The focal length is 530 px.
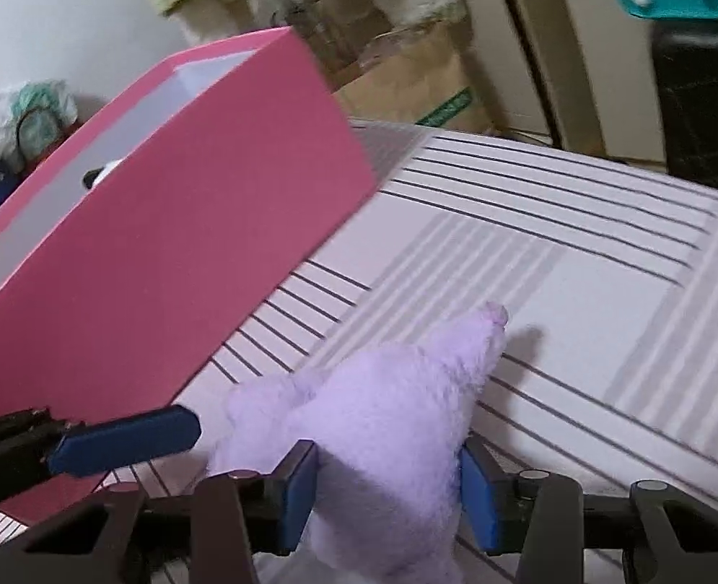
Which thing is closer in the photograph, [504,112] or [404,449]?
[404,449]

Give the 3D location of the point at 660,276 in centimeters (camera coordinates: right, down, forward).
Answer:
(11.6, -0.8, 18.6)

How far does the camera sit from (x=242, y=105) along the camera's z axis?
0.25m

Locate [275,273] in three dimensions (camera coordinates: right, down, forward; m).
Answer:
(-0.045, -0.010, 0.288)

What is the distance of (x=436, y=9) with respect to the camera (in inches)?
42.03

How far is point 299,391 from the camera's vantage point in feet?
0.58

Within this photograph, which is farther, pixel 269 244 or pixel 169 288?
pixel 269 244

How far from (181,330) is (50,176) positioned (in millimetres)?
213

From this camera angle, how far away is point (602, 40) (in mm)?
834

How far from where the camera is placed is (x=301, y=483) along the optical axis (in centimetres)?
12.0

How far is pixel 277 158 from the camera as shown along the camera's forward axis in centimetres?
26.8

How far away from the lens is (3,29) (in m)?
1.06

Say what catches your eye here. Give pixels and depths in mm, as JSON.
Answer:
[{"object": "striped bedcover", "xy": [717, 337], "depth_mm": 158}, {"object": "purple plush toy", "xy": [392, 446], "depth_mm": 137}, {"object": "pink box", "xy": [177, 235], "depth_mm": 246}]

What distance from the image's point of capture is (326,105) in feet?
0.91

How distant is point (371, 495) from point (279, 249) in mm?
174

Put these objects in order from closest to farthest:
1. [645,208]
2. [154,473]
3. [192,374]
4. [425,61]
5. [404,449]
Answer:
1. [404,449]
2. [645,208]
3. [154,473]
4. [192,374]
5. [425,61]

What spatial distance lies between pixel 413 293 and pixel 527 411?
0.08 metres

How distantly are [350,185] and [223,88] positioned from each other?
0.10 m
